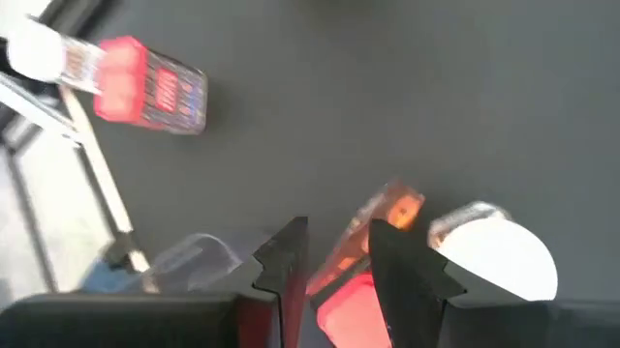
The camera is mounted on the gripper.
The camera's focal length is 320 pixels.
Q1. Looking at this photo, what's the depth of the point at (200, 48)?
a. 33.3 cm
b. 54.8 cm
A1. a. 33.3 cm

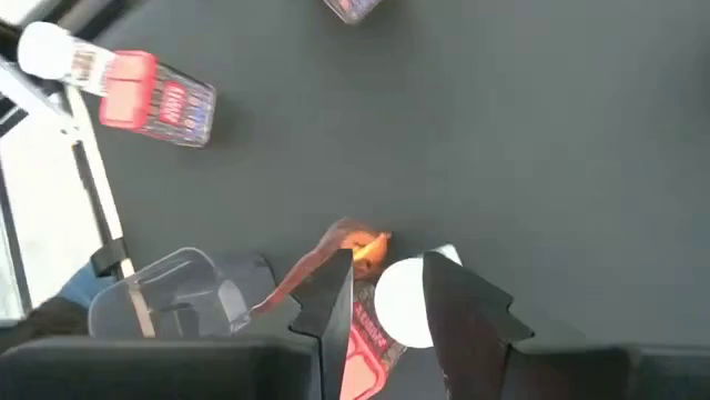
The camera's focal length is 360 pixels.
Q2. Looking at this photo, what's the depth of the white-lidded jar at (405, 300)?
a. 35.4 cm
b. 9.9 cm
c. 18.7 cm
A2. c. 18.7 cm

